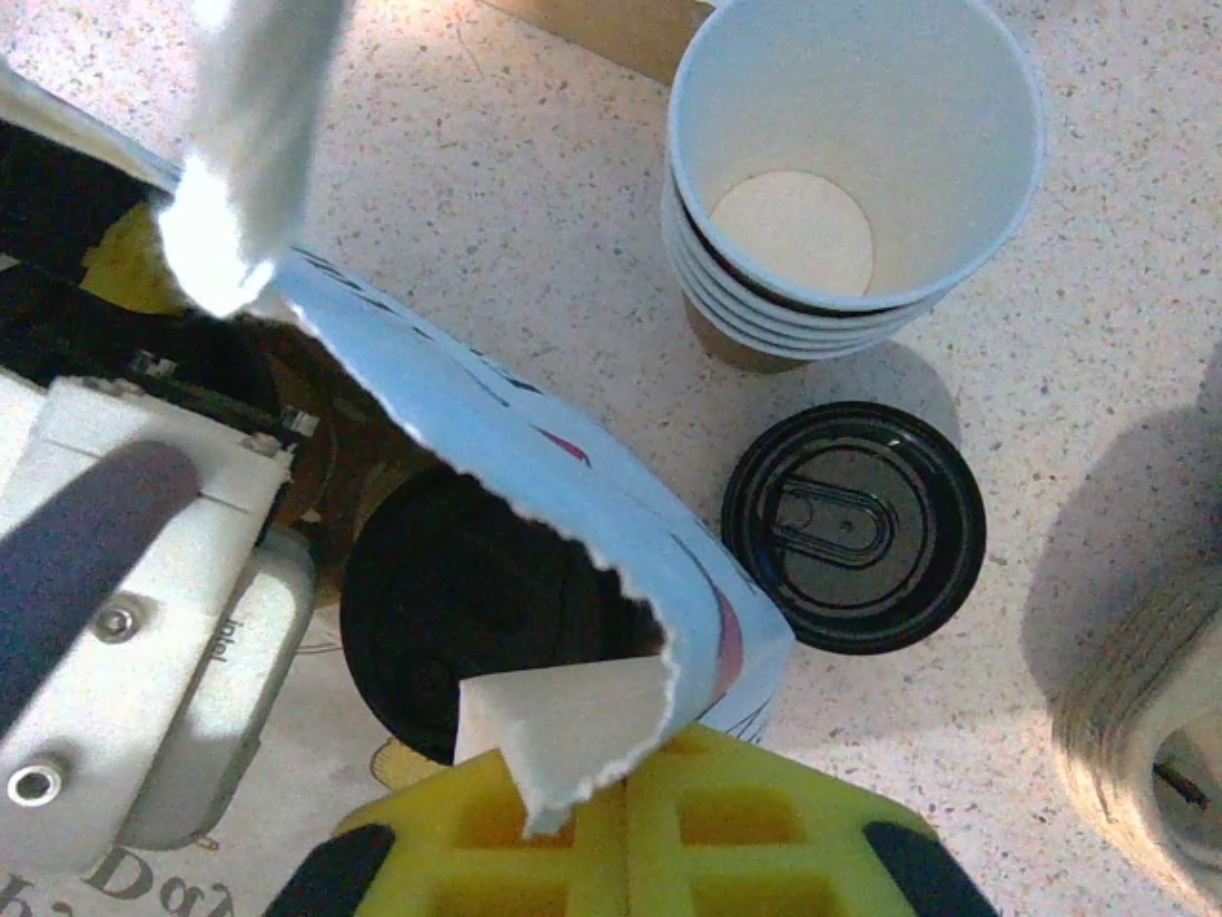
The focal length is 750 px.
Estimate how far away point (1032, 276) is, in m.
0.314
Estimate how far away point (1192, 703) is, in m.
0.220
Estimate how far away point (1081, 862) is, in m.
0.291
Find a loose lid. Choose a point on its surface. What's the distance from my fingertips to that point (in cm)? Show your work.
Where the fingertips would meet: at (624, 743), depth ≈ 9.3 cm
Loose lid: at (854, 526), depth ≈ 28.0 cm
Forward = object depth - fingertip depth = 28.0 - 9.3 = 18.7 cm
Right of the fingertips ≈ 8.9 cm
Down from the fingertips ≈ -1.2 cm
Straight-line distance = sqrt(forward^2 + right^2 + down^2) = sqrt(18.7^2 + 8.9^2 + (-1.2)^2) = 20.7 cm
